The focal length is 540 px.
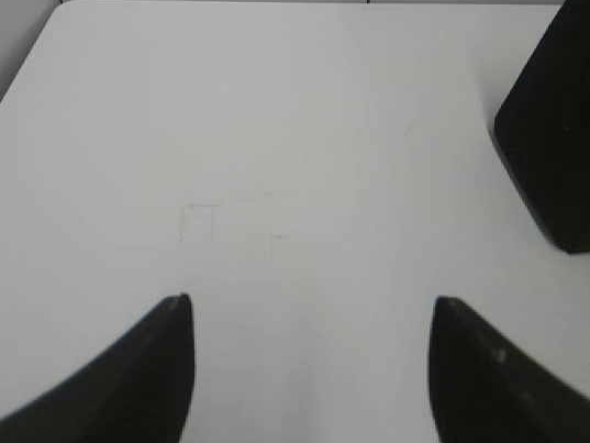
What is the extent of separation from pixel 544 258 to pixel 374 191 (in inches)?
5.77

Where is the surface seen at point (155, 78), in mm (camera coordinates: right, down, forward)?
(-153, -156, 586)

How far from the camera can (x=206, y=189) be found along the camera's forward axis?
0.484 meters

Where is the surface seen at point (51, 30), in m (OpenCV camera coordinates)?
(-0.297, -0.233, 0.654)

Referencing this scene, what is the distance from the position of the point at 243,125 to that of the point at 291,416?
0.946 ft

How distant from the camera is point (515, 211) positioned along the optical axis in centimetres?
45.8

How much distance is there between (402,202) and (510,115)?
121 mm

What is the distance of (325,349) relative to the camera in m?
0.386

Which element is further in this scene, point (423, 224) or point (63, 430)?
point (423, 224)

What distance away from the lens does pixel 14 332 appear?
0.399 metres

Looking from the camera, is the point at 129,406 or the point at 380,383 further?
the point at 380,383

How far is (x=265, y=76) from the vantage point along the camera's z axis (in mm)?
588

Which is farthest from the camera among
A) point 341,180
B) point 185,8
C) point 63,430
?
point 185,8

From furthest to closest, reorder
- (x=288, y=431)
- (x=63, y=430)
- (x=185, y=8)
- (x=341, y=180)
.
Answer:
(x=185, y=8), (x=341, y=180), (x=288, y=431), (x=63, y=430)

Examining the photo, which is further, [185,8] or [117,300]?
[185,8]

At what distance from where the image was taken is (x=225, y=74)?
0.592m

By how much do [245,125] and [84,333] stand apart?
24.6cm

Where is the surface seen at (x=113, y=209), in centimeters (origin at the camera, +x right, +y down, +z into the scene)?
(-15.6, -1.1, 46.9)

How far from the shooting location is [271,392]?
36.9cm

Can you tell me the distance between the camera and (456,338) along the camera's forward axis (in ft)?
0.326

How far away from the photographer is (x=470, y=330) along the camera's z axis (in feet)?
0.326

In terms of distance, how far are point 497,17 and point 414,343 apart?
0.466m

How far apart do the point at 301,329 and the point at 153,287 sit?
12.0cm
